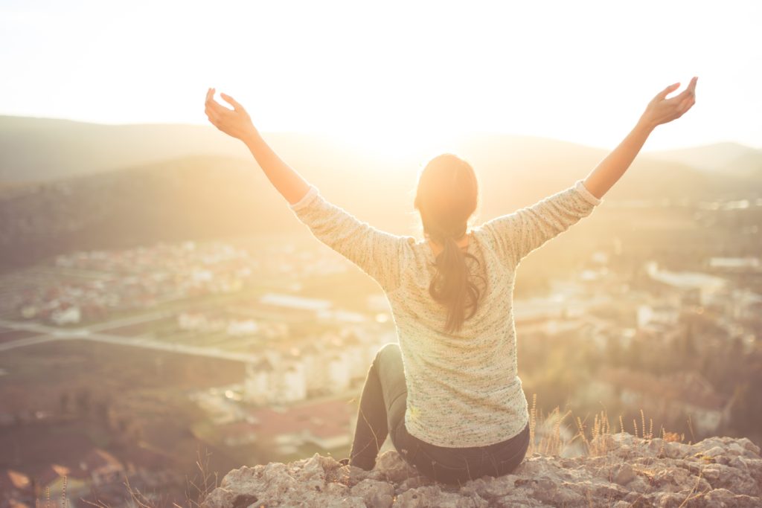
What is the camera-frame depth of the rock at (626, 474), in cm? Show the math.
Edges: (614, 475), (636, 475)
Real size parallel to the image plane: about 9.4 cm
Size in pixels = 636 - 614 = 22 px
Focal length: about 580 px
Depth = focal length * real size / size in pixels = 580 * 9.4 / 22 = 247.8 cm
